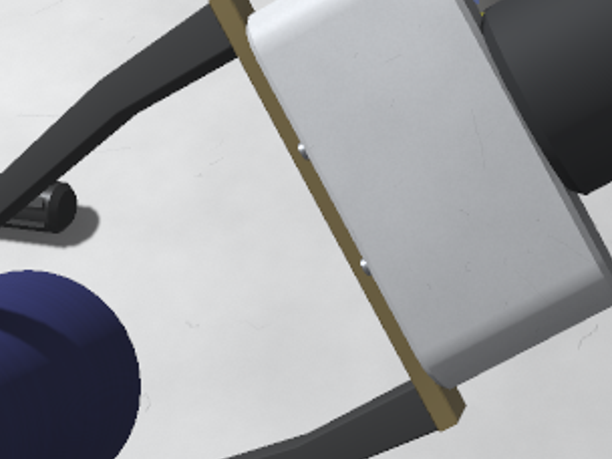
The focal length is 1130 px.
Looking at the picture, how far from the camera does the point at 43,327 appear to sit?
358 mm

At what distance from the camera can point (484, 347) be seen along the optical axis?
0.943 ft

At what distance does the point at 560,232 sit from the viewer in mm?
277

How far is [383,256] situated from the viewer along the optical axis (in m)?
0.290

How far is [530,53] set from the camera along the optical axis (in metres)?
0.264
